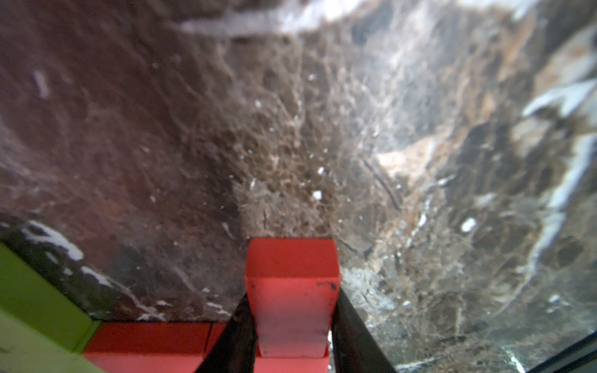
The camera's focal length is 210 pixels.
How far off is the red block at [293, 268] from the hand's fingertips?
38 millimeters

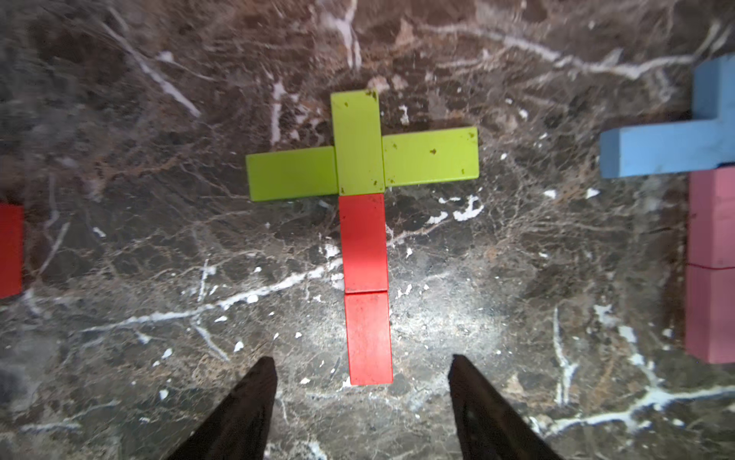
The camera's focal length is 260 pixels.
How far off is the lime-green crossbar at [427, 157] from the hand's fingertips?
119 millimeters

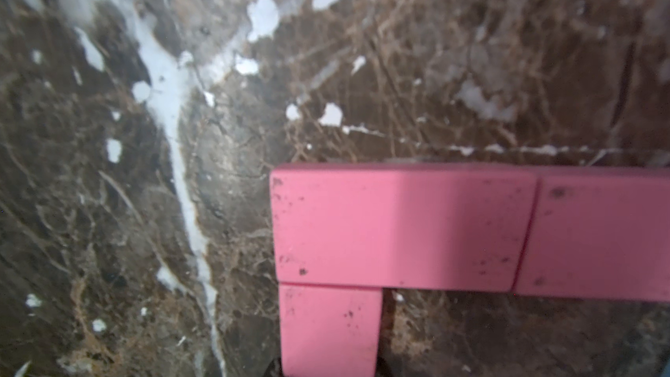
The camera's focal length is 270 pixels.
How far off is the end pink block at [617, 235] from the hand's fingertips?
89 millimeters

